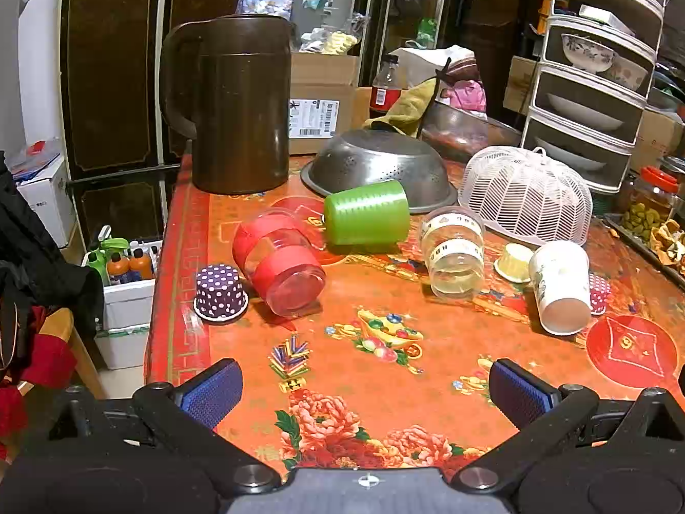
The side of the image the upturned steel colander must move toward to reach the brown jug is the left.
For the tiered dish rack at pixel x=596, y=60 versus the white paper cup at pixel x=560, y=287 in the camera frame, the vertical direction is up.
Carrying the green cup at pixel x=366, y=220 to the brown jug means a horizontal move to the left in the frame.
